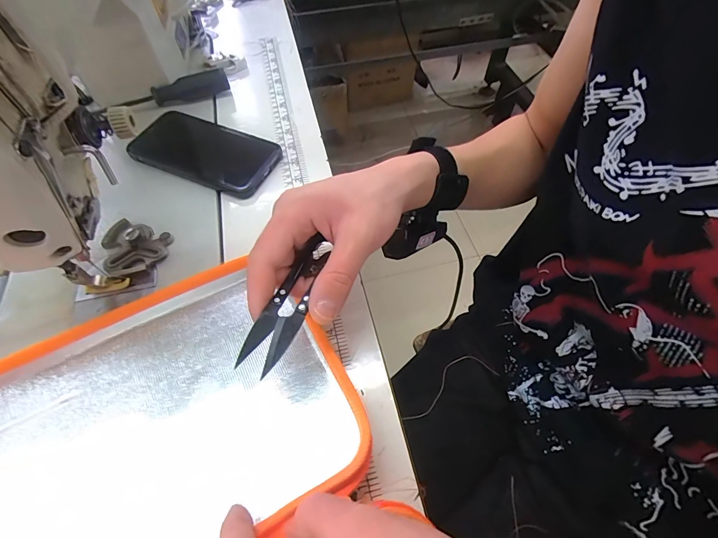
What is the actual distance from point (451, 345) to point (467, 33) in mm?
1580

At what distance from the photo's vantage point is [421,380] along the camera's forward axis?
42.0 centimetres

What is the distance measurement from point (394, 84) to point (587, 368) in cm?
147.7

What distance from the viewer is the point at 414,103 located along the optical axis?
1.63 metres

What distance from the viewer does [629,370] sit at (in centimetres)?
28.8

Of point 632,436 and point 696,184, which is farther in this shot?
point 632,436

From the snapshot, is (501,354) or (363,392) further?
(501,354)

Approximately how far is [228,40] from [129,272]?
1.337 feet

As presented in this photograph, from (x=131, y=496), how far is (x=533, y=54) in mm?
2099

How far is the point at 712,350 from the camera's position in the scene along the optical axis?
0.21 metres

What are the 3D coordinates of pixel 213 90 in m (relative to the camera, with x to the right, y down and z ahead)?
(-0.178, -0.218, 0.441)

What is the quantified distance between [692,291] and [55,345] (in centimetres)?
40.2

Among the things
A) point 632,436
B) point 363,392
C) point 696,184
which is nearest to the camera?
point 696,184

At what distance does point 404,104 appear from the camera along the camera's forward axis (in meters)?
1.61

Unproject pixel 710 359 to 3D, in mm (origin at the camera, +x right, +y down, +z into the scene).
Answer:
(210, 54, 216)

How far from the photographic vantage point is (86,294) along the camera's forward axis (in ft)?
0.98

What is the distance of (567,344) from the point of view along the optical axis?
0.35 meters

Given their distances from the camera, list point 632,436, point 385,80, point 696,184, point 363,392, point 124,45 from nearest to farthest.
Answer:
1. point 696,184
2. point 363,392
3. point 632,436
4. point 124,45
5. point 385,80

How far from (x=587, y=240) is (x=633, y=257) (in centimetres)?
4.6

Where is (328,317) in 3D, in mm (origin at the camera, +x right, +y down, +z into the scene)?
(-19, 29, 219)

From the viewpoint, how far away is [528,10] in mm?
1253

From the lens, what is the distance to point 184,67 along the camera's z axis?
47.0cm

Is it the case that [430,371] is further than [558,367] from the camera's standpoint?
Yes
